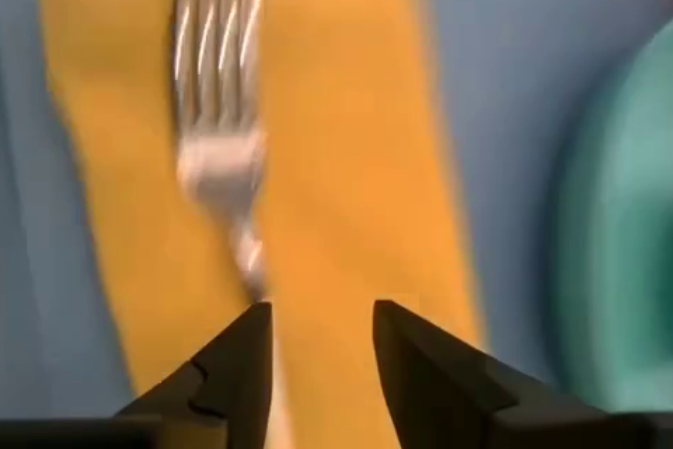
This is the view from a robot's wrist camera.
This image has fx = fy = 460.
The side of the gripper that the silver fork is on is the left.
From the viewpoint of this photo, the silver fork is 13.6 centimetres away.
To line up on the silver fork, the camera view shows the gripper should go up.
